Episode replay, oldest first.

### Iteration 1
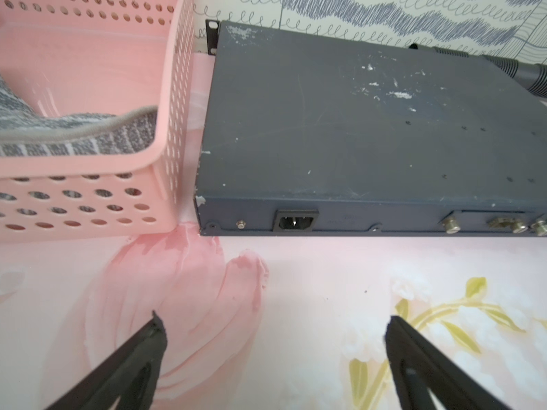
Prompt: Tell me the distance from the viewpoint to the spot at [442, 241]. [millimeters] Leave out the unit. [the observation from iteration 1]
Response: 211


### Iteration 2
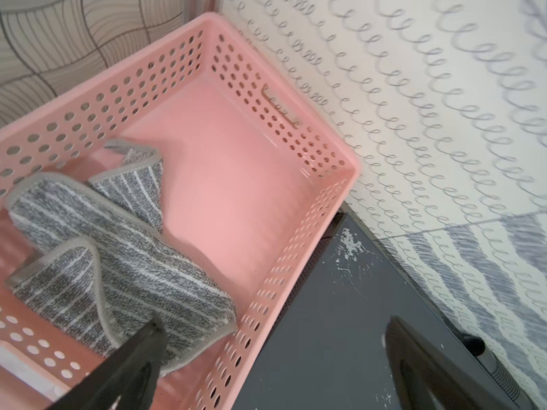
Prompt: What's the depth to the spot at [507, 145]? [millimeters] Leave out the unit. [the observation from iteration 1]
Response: 235

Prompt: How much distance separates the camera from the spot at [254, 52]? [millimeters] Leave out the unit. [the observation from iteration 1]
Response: 270


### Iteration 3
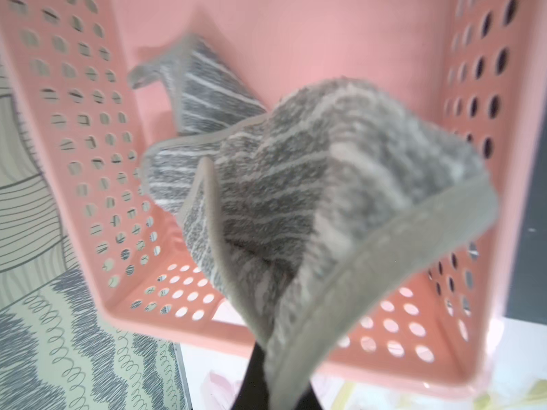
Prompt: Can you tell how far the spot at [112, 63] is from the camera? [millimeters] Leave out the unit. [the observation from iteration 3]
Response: 190

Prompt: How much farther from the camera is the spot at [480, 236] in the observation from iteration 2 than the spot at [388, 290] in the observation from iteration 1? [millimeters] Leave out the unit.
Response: 96

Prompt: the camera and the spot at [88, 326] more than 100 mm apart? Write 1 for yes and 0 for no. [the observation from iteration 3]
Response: 1

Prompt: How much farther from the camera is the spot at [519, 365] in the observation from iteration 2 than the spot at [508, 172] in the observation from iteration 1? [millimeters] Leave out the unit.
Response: 172

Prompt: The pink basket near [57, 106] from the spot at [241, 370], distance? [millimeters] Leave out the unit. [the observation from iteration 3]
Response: 310

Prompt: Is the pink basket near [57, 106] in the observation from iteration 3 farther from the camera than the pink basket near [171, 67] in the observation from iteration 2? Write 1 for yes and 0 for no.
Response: 0

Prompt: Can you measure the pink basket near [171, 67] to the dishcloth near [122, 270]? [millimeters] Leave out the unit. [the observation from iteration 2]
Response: 212

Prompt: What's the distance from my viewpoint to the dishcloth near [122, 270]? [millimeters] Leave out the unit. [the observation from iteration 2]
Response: 223

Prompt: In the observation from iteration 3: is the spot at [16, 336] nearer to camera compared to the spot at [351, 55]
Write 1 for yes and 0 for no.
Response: 0

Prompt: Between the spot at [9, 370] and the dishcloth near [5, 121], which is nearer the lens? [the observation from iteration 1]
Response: spot at [9, 370]

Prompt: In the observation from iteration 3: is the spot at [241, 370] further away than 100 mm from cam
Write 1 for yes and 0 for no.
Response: 1

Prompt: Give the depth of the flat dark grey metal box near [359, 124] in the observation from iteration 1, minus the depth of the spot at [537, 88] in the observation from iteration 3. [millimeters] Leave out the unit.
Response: 145

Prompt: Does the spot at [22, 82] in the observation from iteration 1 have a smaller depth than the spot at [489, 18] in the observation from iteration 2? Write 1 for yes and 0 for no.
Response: 0

